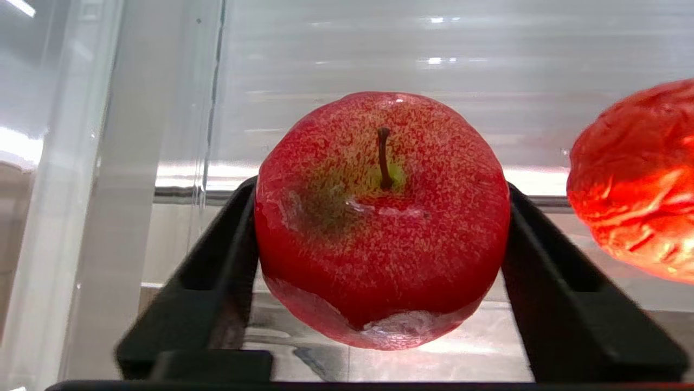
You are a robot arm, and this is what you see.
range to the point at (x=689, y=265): 11.1cm
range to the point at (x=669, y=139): 10.6cm
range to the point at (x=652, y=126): 11.1cm
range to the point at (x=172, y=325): 6.5cm
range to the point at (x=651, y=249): 11.6cm
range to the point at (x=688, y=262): 11.0cm
